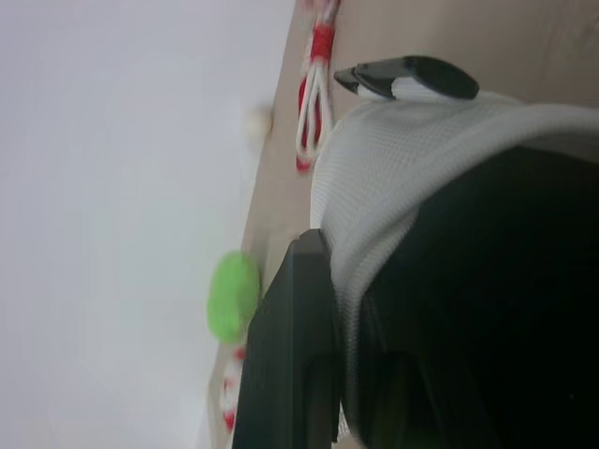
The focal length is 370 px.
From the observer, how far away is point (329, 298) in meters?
0.062

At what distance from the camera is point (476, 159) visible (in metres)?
0.060

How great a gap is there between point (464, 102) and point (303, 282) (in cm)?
5.1

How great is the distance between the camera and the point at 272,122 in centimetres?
55.7

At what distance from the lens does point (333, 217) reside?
0.271ft

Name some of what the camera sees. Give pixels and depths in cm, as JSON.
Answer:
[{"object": "white strap", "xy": [412, 179], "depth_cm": 6.2}]

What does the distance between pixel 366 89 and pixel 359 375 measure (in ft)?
0.251

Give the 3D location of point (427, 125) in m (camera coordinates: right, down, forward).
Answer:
(0.025, -0.020, 0.073)

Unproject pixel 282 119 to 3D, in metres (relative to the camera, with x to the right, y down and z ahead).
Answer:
(-0.026, -0.147, 0.516)

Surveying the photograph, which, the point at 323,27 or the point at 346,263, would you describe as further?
the point at 323,27

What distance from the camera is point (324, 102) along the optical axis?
12.83 inches

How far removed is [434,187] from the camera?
61 millimetres

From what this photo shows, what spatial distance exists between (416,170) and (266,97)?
0.541m

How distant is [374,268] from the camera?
63 mm

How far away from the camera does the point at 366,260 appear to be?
0.065 m

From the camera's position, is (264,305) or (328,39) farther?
(328,39)
